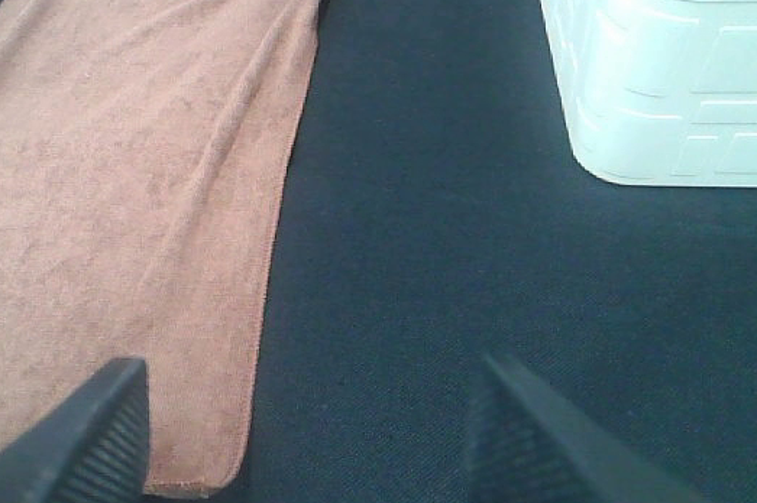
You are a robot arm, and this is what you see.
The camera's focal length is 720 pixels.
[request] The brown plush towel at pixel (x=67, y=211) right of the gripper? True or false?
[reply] False
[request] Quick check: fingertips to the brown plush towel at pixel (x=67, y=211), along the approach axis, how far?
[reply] Roughly 35.7 centimetres
